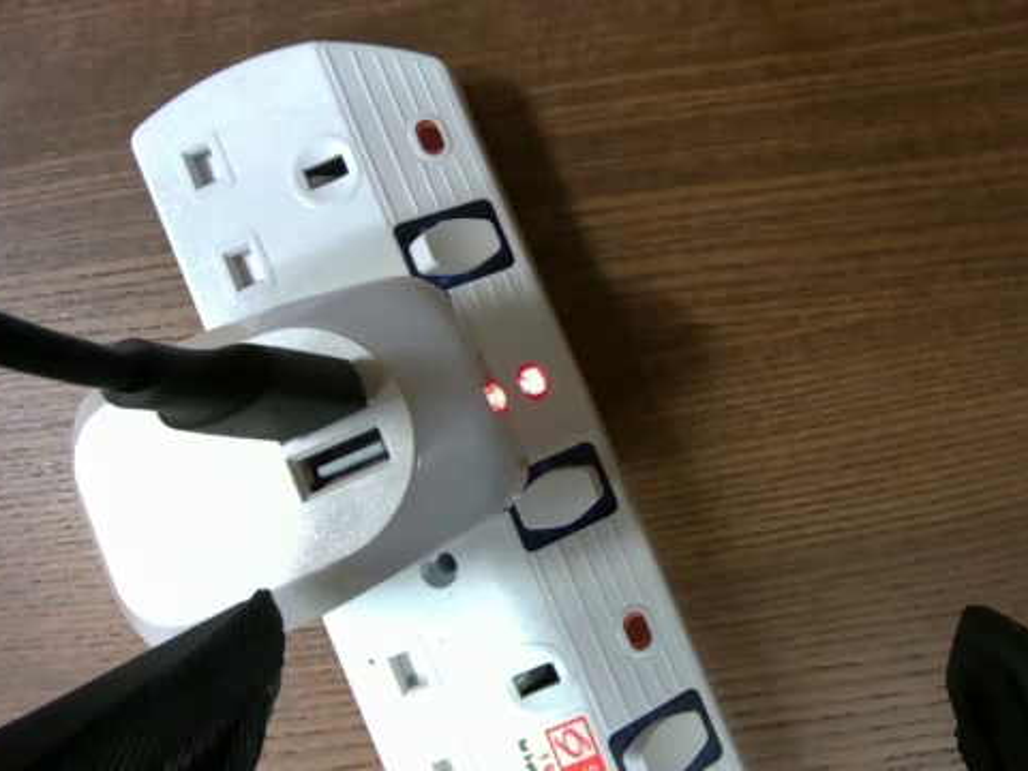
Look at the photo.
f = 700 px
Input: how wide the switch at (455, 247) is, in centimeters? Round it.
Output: That'd be about 1 cm.
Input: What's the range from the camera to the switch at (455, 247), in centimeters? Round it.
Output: Estimated at 14 cm.
